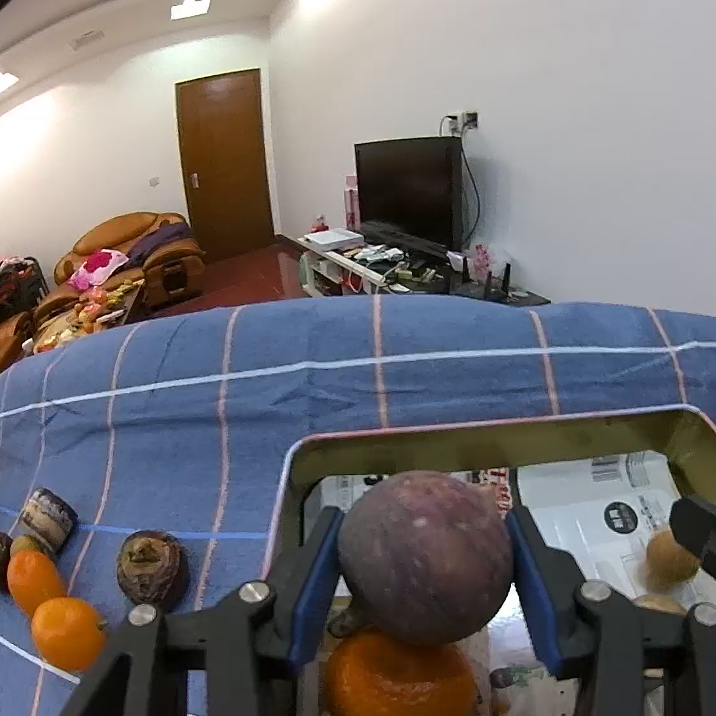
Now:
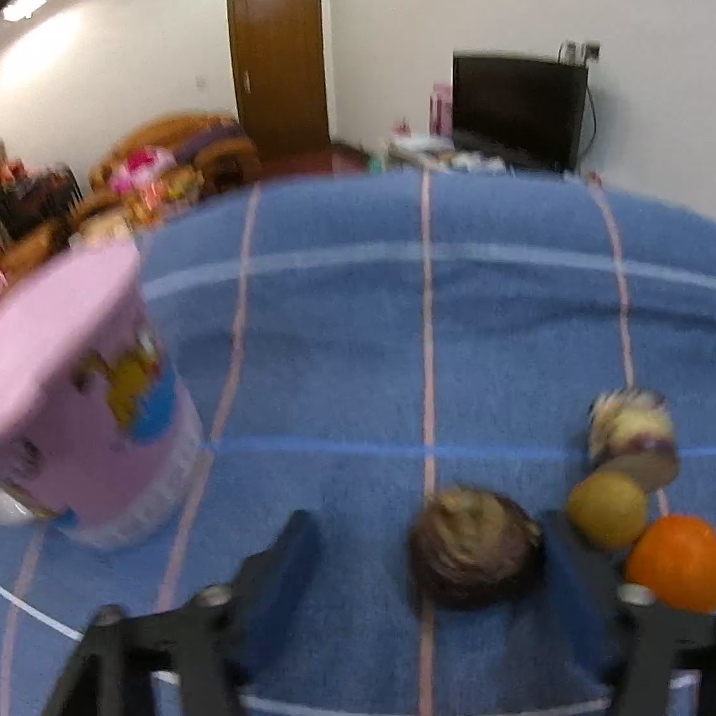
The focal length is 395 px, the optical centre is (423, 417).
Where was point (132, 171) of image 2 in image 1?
[89, 269]
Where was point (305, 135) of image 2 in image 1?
[250, 233]
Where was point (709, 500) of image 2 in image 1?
[110, 568]
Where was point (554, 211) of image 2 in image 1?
[94, 361]
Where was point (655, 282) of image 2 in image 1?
[134, 398]
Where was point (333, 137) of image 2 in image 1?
[277, 234]
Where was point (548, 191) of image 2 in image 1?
[100, 345]
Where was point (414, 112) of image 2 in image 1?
[331, 208]
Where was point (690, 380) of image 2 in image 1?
[149, 475]
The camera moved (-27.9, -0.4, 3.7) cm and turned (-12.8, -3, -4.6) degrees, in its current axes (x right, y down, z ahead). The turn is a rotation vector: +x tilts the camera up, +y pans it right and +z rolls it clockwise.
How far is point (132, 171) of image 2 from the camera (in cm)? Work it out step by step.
In image 1: (89, 269)
Lens distortion: too large to triangulate
Depth ≈ 186.8 cm
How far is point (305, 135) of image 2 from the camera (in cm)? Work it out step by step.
In image 1: (250, 233)
Lens distortion: too large to triangulate
Depth ≈ 308.9 cm
